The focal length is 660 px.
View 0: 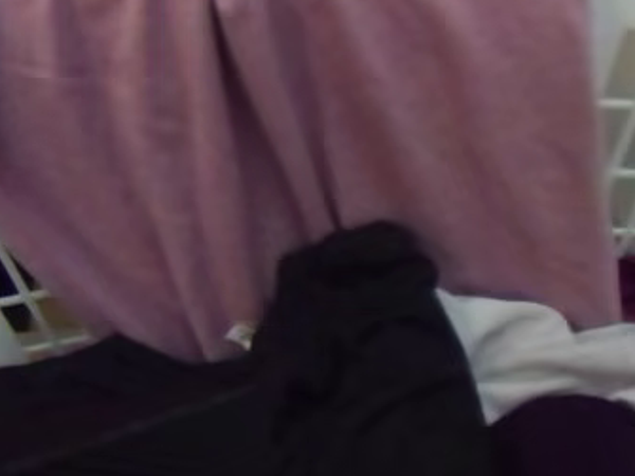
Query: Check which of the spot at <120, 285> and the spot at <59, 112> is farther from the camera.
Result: The spot at <120, 285> is further away.
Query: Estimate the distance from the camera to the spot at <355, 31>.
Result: Its depth is about 18.6 centimetres.
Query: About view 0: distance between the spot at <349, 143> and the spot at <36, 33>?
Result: Roughly 10.9 centimetres in a straight line.
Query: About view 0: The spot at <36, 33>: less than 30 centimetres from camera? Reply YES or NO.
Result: YES.
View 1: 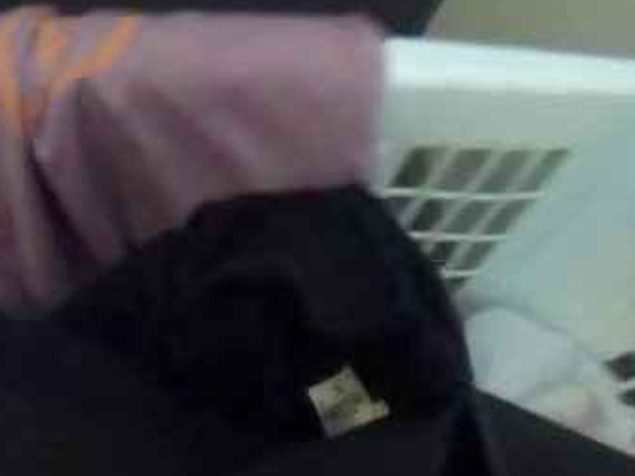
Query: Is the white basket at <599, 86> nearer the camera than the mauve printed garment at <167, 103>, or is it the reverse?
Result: It's the mauve printed garment.
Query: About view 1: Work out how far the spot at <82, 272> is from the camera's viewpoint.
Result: The spot at <82, 272> sits about 23.9 centimetres away.
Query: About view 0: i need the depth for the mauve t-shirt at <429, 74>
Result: Roughly 19.9 centimetres from the viewpoint.
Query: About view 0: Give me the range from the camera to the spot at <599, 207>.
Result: Its depth is about 22.8 centimetres.
